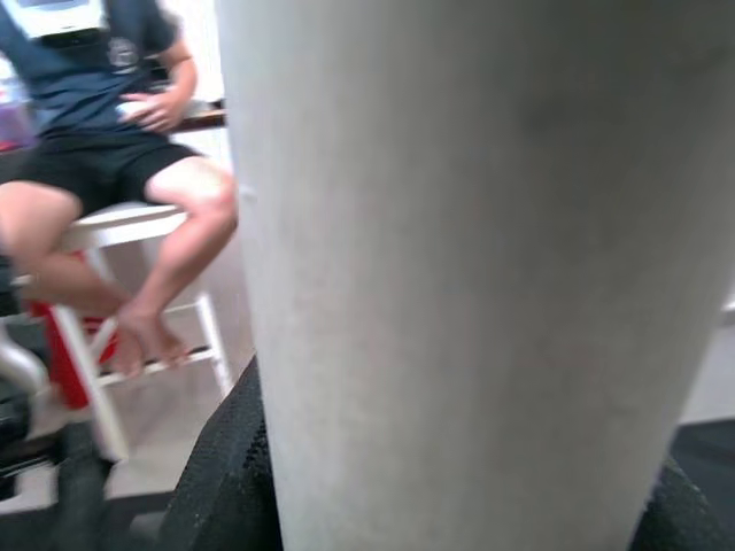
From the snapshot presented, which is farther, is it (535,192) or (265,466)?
(265,466)

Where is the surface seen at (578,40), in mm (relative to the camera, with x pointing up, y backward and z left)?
(19, -38, -17)

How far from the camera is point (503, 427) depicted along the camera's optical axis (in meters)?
0.053

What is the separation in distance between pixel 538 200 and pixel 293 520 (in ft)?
0.171

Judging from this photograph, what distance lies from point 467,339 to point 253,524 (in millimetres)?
39

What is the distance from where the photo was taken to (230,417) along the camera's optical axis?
0.068 metres

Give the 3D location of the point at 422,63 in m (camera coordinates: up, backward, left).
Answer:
(0.018, -0.041, -0.005)

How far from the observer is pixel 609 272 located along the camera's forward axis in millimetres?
46

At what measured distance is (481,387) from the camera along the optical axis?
0.051m

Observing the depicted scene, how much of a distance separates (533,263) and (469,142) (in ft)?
0.044

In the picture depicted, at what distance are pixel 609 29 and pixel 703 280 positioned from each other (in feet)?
0.090

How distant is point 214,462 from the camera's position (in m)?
0.063

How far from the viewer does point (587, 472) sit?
57 mm

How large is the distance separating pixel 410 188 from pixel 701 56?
2.6cm

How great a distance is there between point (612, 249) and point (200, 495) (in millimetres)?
57

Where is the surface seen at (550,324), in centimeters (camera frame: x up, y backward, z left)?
(-0.6, -4.8, -1.9)

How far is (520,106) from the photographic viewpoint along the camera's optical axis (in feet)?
0.132

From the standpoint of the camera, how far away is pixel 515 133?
41 millimetres

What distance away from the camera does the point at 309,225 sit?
0.049 metres
